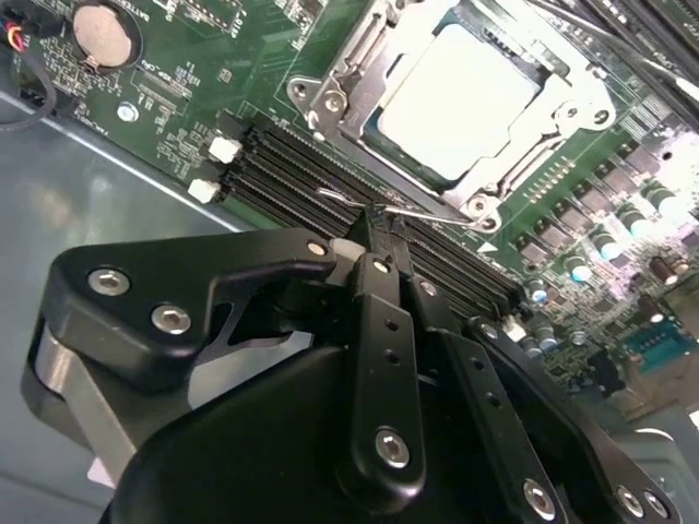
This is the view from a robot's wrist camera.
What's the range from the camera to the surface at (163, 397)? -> 6.9 cm
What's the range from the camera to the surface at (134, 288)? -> 7.2 cm
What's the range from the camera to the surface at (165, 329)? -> 6.8 cm
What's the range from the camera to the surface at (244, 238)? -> 10.0 cm
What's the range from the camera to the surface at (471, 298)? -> 20.5 cm
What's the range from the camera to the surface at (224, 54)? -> 15.4 cm
